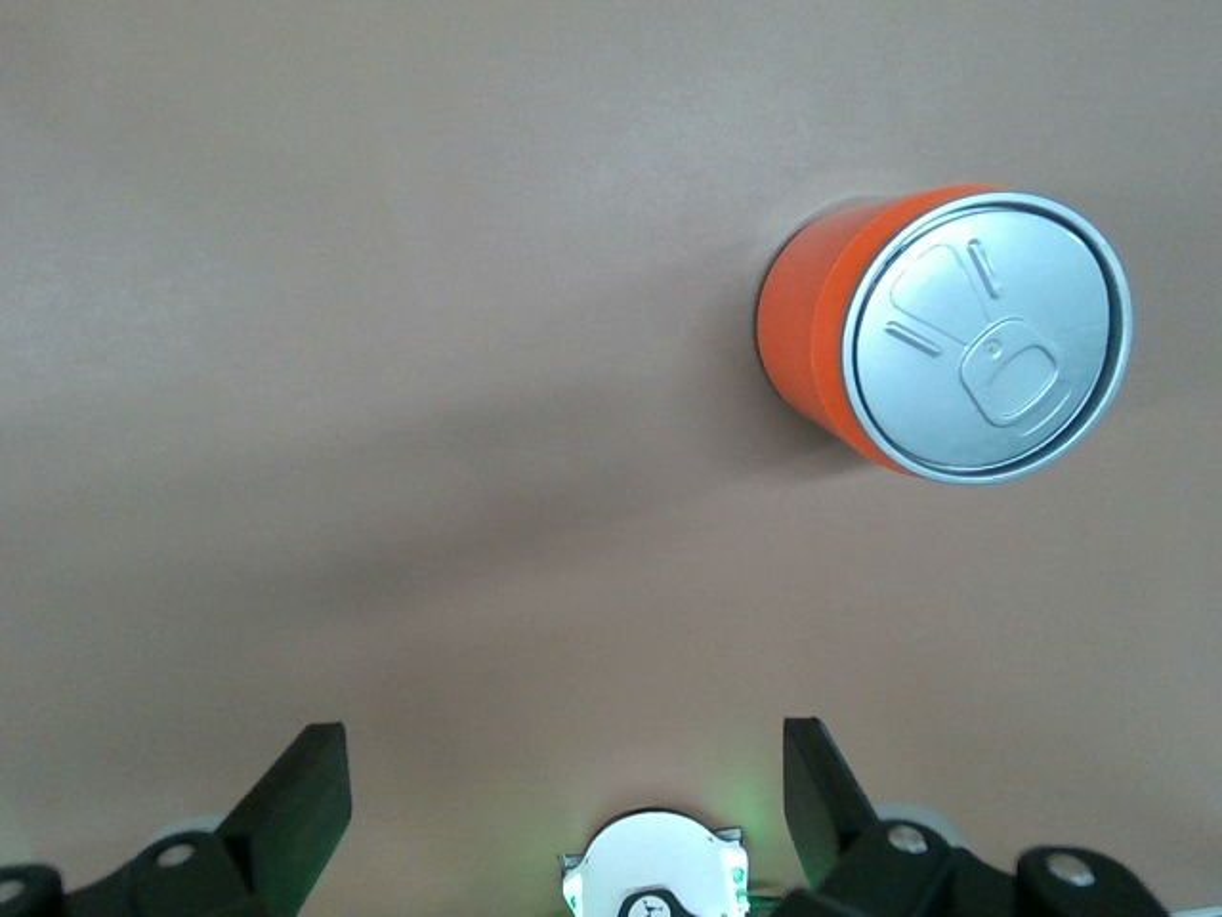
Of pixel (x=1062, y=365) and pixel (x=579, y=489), pixel (x=1062, y=365) is higher.
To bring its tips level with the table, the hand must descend nineteen inches.
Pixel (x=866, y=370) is eight inches above the table.
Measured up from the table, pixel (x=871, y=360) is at eight inches.
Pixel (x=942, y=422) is eight inches above the table.
